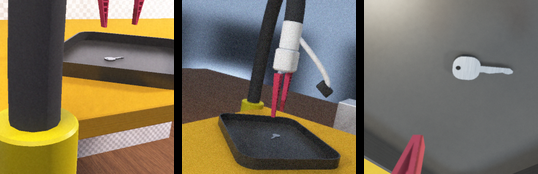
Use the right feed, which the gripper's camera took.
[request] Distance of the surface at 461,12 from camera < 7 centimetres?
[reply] Nope
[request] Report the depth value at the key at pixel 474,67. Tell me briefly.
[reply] I'd estimate 18 centimetres.
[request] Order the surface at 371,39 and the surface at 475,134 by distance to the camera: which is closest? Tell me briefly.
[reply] Closer: the surface at 371,39
